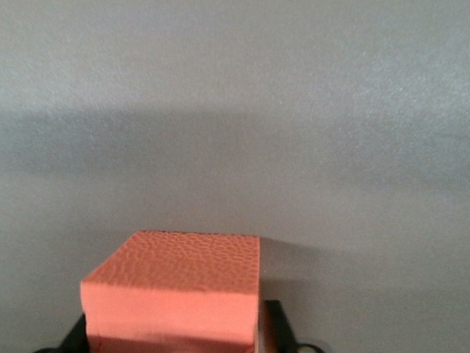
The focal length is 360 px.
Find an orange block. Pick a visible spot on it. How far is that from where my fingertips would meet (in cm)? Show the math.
Where the fingertips would meet: at (185, 313), depth ≈ 16.4 cm
Orange block: at (171, 302), depth ≈ 11.9 cm
Ahead = object depth - fingertip depth = 11.9 - 16.4 = -4.5 cm
Right of the fingertips ≈ -0.2 cm
Down from the fingertips ≈ -2.0 cm
Straight-line distance = √(ahead² + right² + down²) = √((-4.5)² + (-0.2)² + (-2.0)²) = 4.9 cm
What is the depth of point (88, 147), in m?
0.168
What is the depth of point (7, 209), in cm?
18.1
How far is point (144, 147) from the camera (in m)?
0.163
